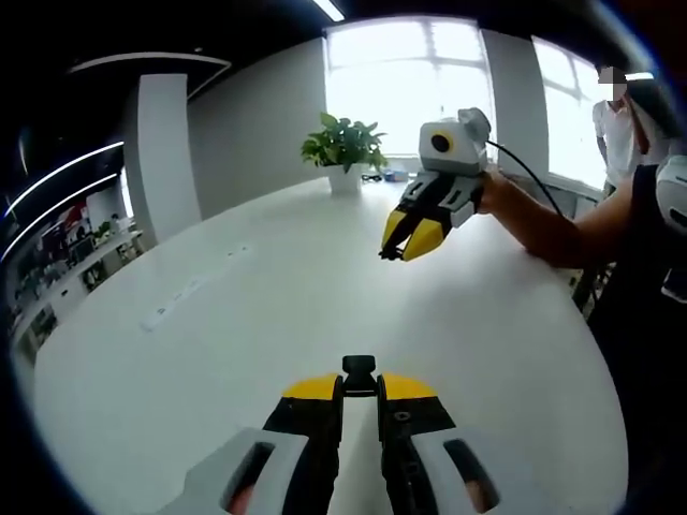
| which nearer the potted green plant at <344, 149> vs the buckle at <359, 372> | The buckle |
| measured depth of the white table at <247, 311> | 25.8 centimeters |
| the point at <253, 163> distance from lens | 240.4 centimeters |
| farther item, the point at <492, 292> vs the point at <301, 402> | The point at <492, 292> |
